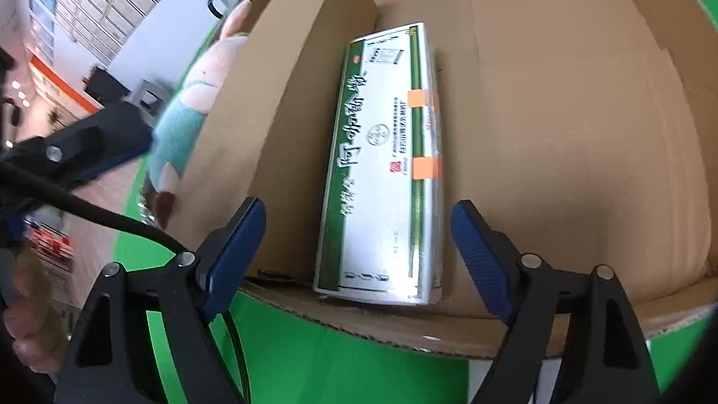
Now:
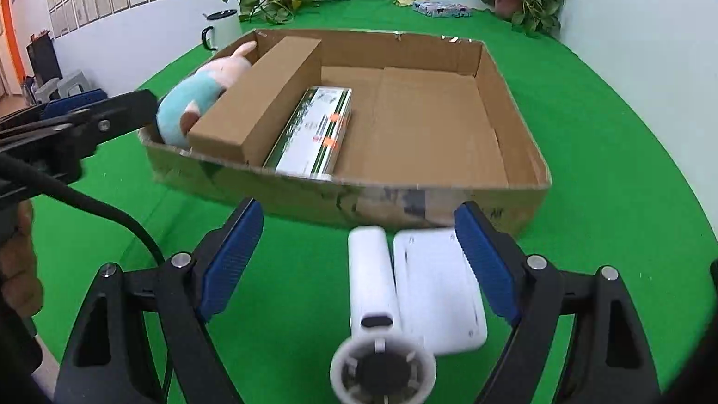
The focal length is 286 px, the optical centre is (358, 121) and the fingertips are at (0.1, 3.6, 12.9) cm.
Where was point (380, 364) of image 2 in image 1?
out of view
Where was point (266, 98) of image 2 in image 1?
[271, 97]
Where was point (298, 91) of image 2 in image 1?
[333, 56]
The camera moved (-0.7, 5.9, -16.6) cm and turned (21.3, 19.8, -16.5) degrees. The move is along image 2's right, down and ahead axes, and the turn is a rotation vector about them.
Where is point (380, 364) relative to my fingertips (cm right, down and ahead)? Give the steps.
Match in image 1: out of view, so can't triangulate
Depth ≈ 11.4 cm
Right of the camera ≈ 1.2 cm
Down from the camera ≈ 13.2 cm
From the fingertips = (right, down, depth) - fingertips = (1.2, 13.2, 11.4) - (0.1, 3.6, 12.9) = (1.1, 9.6, -1.5) cm
Between the fingers? no
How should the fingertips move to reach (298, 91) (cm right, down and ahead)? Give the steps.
Match in image 1: (333, 56)
Lens distortion: small
Without the rotation = (333, 56) rotated by (-21.3, -19.8, 16.5) degrees = (234, 142)
Parallax in x = 234 - 298 = -64 px
Pixels from centre = 234 - 358 = -124 px
Depth = (focal length · move right - pixels from centre · move ahead) / parallax = (286 · (-0.7) - (-124) · (-16.6)) / (-64) = (-200.2 - 2058.4) / (-64) = -2258.6 / (-64) = 35.3 cm
Right of the camera = (x - centre x) · depth / focal length = (298 - 358) · 35.3 / 286 = -7.4 cm
Down from the camera = (y - centre y) · depth / focal length = (91 - 121) · 35.3 / 286 = -3.7 cm
From the fingertips = (right, down, depth) - fingertips = (-7.4, -3.7, 35.3) - (0.1, 3.6, 12.9) = (-7.5, -7.3, 22.4) cm
Between the fingers? no
